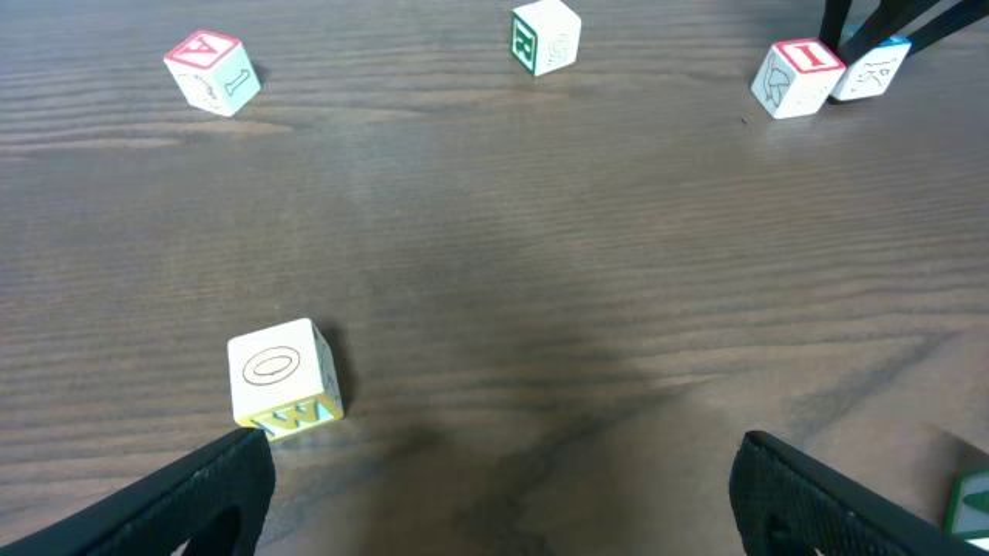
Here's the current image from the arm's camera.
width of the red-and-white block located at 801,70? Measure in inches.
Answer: Just about 1.6 inches.
